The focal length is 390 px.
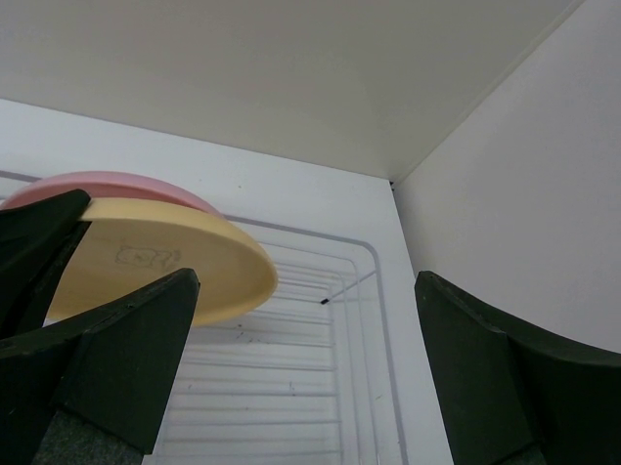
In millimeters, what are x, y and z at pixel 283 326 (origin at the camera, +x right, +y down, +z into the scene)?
(-34, 118, 484)

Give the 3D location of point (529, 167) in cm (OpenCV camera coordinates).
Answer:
(28.8, -8.6, 49.4)

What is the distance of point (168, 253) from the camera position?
0.917 ft

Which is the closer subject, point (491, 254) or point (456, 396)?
point (456, 396)

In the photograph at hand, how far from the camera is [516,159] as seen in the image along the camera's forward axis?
0.513 meters

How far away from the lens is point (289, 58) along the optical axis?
0.475m

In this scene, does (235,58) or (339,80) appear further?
(339,80)

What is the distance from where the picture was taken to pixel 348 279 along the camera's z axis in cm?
56.1

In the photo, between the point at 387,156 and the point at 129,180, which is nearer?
the point at 129,180

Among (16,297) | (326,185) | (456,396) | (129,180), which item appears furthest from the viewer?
(326,185)

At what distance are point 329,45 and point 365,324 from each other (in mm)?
369

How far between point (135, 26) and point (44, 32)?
97 mm

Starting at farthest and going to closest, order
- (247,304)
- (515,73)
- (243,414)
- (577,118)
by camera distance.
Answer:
(515,73)
(577,118)
(243,414)
(247,304)

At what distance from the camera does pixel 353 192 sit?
2.158 feet

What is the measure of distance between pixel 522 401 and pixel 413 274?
572 mm

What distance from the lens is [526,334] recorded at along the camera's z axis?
81mm

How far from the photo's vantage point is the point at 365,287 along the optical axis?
0.567m

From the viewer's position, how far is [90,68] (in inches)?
18.11

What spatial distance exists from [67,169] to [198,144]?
17.3cm

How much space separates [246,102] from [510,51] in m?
0.362

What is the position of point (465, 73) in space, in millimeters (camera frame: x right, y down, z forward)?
(217, -221, 524)

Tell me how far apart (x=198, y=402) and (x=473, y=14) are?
54.3 centimetres

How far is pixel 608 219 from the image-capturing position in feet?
1.326
